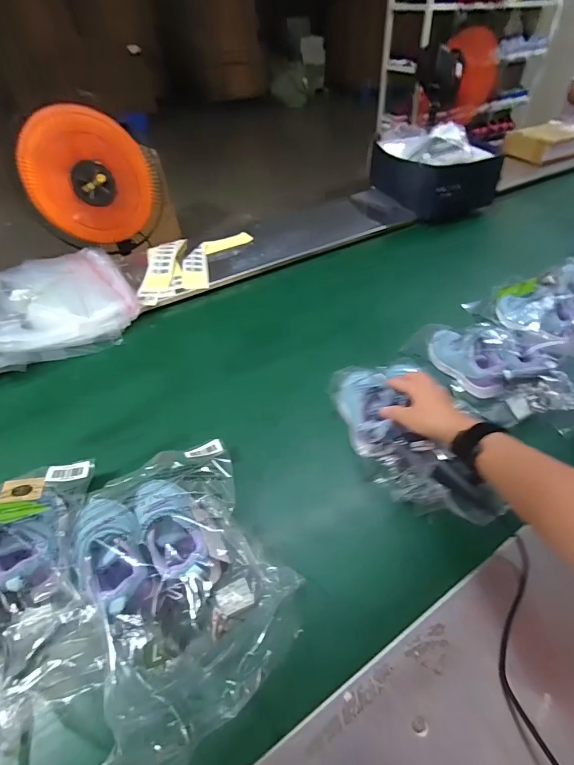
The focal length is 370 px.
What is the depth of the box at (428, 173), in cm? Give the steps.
Edges: (369, 173), (500, 173)
Physical size ≈ 40.9 cm
Size in pixels = 500 − 369 = 131 px
Depth = focal length × physical size / size in pixels = 370 × 40.9 / 131 = 115.5 cm
